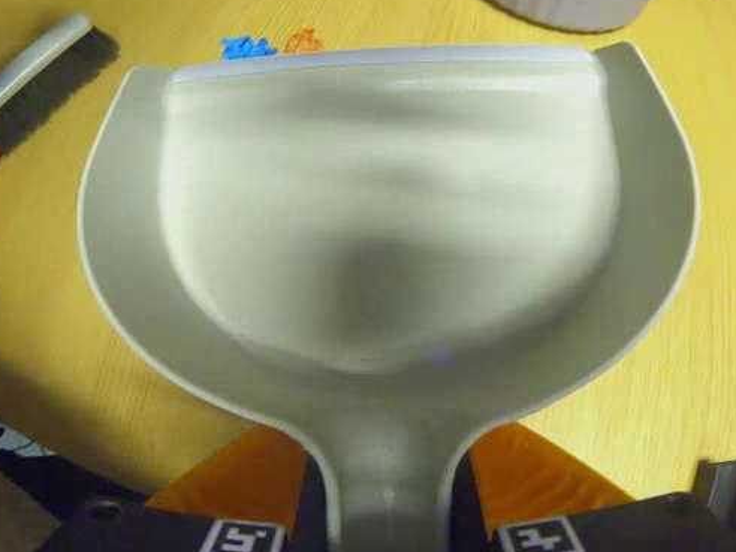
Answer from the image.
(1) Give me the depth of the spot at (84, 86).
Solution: 12.1 inches
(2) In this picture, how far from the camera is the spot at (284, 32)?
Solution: 12.3 inches
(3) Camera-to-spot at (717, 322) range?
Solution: 9.0 inches
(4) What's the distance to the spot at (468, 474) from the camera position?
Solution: 4.2 inches
